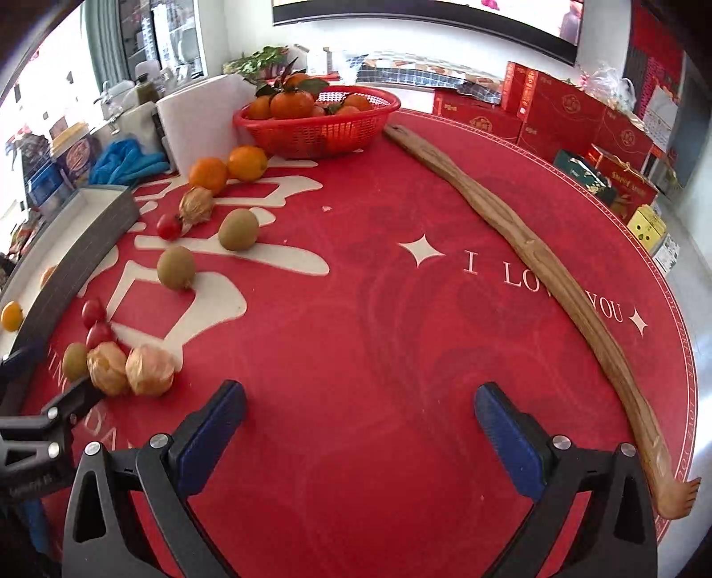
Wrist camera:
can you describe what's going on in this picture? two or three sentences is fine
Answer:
two dark gripper jaws with blue pads reach over a red table printed with white lettering and stars. small fruits are scattered on the left near a tray, a red basket of orange fruit sits toward the back, and a long carved back scratcher lies along the right. behind it all there are red boxes, a screen and some household clutter.
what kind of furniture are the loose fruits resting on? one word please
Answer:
table
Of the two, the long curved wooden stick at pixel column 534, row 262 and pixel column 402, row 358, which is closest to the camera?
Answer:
Pixel column 402, row 358
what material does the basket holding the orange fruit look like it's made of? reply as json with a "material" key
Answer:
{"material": "plastic"}
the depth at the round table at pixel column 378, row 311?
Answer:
5.4 in
